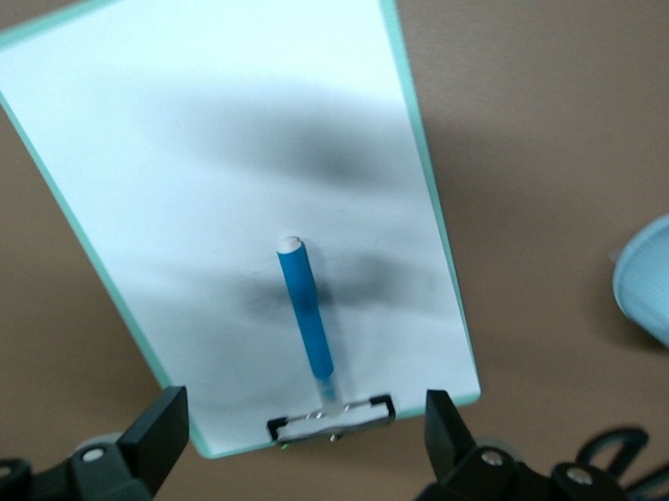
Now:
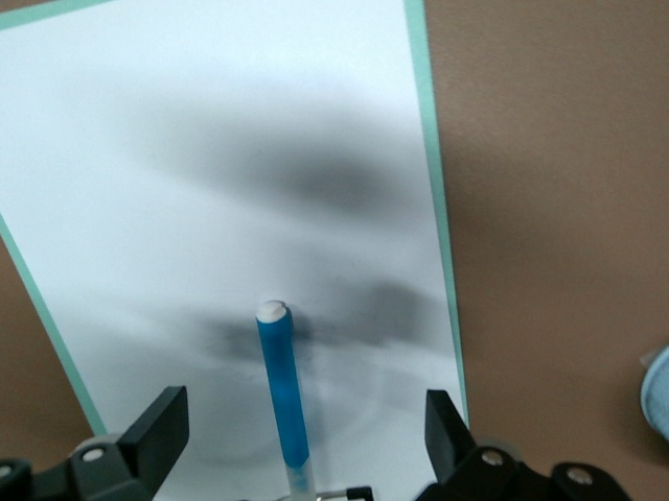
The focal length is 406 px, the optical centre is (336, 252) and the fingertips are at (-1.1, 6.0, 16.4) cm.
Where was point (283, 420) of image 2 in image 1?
[309, 340]
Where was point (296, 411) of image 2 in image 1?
[319, 332]
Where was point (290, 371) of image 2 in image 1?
[310, 297]
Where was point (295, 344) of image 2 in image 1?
[312, 273]
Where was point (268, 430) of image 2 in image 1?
[298, 357]
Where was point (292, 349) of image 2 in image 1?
[310, 277]
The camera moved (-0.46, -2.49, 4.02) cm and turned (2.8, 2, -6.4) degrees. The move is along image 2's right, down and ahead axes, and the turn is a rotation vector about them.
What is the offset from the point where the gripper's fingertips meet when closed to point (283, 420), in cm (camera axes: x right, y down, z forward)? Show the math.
Match in image 1: (309, 340)
Lens distortion: small
Corrected for the turn = (309, 340) rotated by (-2.8, -2, 6.4) degrees = (283, 357)
Disparity in y = 357 - 420 = -63 px
Pixels from centre = 357 - 252 = 105 px
Depth = (focal length × move down - pixels from centre × move ahead) / disparity = (406 × (-2.49) - 105 × 4.02) / (-63) = (-1010.94 - 422.1) / (-63) = -1433.04 / (-63) = 22.7 cm
Right of the camera = (x - centre x) × depth / focal length = (283 - 336) × 22.7 / 406 = -3.0 cm
Down from the camera = (y - centre y) × depth / focal length = (420 - 252) × 22.7 / 406 = 9.4 cm
Offset = (right, down, depth) - fingertips = (-3.0, 9.4, 22.7) - (-1.1, 6.0, 16.4) = (-1.9, 3.4, 6.3) cm
Is that point where the fingertips would close? no
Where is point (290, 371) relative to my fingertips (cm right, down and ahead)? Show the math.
Match in image 1: (310, 297)
Lens distortion: small
Corrected for the turn = (310, 297) rotated by (-2.8, -2, 6.4) degrees = (290, 313)
Disparity in y = 313 - 371 = -58 px
Pixels from centre = 313 - 252 = 61 px
Depth = (focal length × move down - pixels from centre × move ahead) / disparity = (406 × (-2.49) - 61 × 4.02) / (-58) = (-1010.94 - 245.22) / (-58) = -1256.16 / (-58) = 21.7 cm
Right of the camera = (x - centre x) × depth / focal length = (290 - 336) × 21.7 / 406 = -2.5 cm
Down from the camera = (y - centre y) × depth / focal length = (371 - 252) × 21.7 / 406 = 6.4 cm
Offset = (right, down, depth) - fingertips = (-2.5, 6.4, 21.7) - (-1.1, 6.0, 16.4) = (-1.4, 0.4, 5.3) cm
Is that point where the fingertips would close? no
